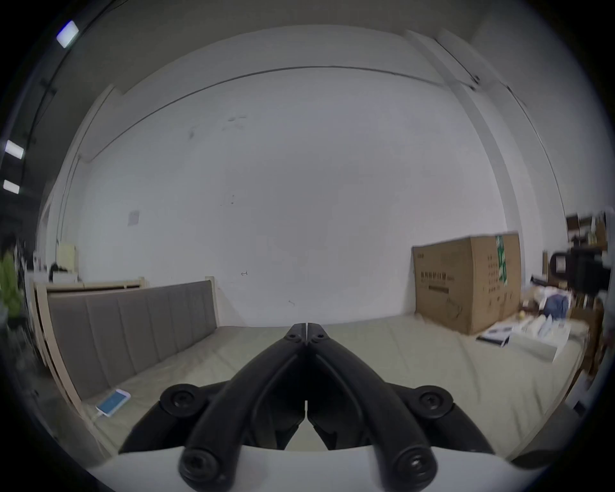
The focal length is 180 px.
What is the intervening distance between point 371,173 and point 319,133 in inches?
21.94

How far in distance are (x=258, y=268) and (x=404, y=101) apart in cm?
227.2

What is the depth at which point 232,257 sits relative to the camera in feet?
4.186

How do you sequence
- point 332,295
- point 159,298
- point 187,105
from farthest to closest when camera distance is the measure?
point 187,105, point 332,295, point 159,298

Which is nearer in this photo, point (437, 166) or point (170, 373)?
point (170, 373)

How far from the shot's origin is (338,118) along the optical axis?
1375mm

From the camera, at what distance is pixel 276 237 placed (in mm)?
1281

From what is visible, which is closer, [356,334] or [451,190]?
[356,334]

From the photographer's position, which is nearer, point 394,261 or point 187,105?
point 394,261

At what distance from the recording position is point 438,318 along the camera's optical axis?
2.854 feet

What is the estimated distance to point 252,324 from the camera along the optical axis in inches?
48.13

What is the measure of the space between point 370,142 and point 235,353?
1777mm

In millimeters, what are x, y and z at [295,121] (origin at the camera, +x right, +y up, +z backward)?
(-113, 1119, -1382)

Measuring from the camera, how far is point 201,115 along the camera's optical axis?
143.8 centimetres

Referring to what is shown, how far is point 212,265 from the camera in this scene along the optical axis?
4.179 ft

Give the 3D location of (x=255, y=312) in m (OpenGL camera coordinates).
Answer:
(-0.377, -0.476, -1.232)

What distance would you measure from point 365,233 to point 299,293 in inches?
25.04

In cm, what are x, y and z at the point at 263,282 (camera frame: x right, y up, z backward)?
(-31.7, -25.7, -125.2)

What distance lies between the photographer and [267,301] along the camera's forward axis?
1238mm

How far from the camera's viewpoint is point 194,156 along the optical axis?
138.1cm

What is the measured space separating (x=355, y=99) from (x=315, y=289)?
1.842m

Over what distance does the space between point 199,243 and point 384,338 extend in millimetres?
1439

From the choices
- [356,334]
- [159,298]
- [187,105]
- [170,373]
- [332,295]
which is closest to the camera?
[170,373]
